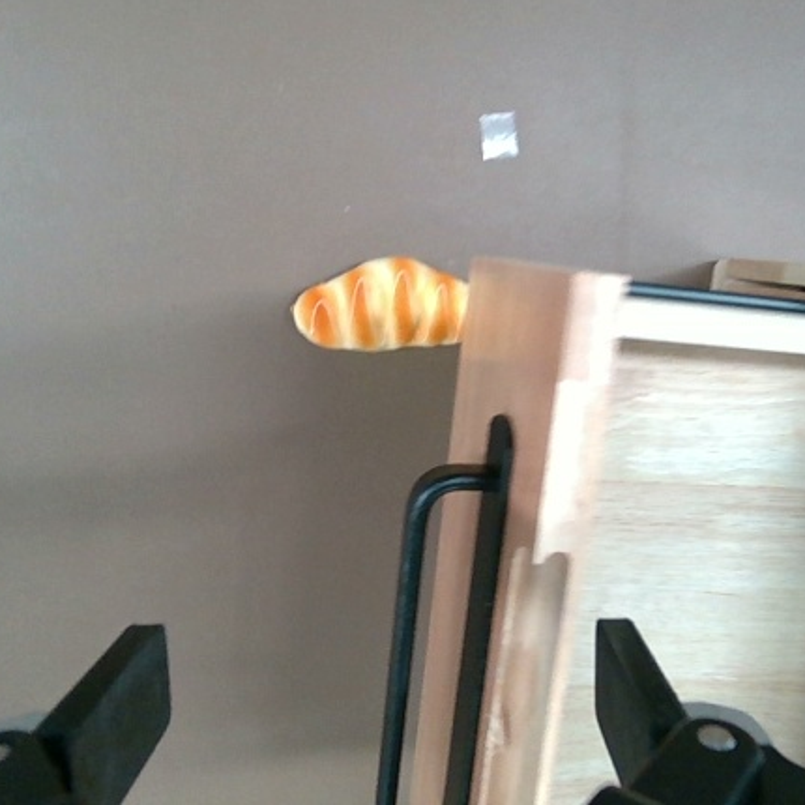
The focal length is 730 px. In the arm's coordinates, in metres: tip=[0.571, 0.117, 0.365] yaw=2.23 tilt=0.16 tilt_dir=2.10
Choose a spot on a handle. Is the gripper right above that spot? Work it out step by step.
Handle: at (405, 639)
Spot straight below the gripper: (329, 352)
Gap right in the image ≈ 0.018 m
Gap up in the image ≈ -0.070 m
Image right, in the arm's axes = (cos(yaw), sin(yaw)) = (cos(2.23), sin(2.23)) = (-0.612, 0.790)
Image up, in the arm's axes = (-sin(yaw), cos(yaw)) = (-0.790, -0.612)
Move = gap right × image right + gap up × image up = 0.018 × (-0.612, 0.790) + (-0.070) × (-0.790, -0.612) = (0.044, 0.057) m
New position = tip + move = (0.571, 0.117) + (0.044, 0.057) = (0.615, 0.174) m
Distance to move = √(0.044² + 0.057²) = 0.072 m
Lined up (within 0.02 m)? 0.072 ≥ 0.02, so no
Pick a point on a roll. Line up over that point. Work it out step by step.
Roll: at (377, 307)
Spot straight below the gripper: (329, 352)
Gap right in the image ≈ 0.032 m
Gap up in the image ≈ 0.031 m
Image right, in the arm's axes = (cos(yaw), sin(yaw)) = (cos(2.23), sin(2.23)) = (-0.612, 0.790)
Image up, in the arm's axes = (-sin(yaw), cos(yaw)) = (-0.790, -0.612)
Move = gap right × image right + gap up × image up = 0.032 × (-0.612, 0.790) + 0.031 × (-0.790, -0.612) = (-0.044, 0.006) m
New position = tip + move = (0.571, 0.117) + (-0.044, 0.006) = (0.527, 0.123) m
Distance to move = √((-0.044)² + 0.006²) = 0.044 m
Lined up already (within 0.02 m)? 0.044 ≥ 0.02, so no
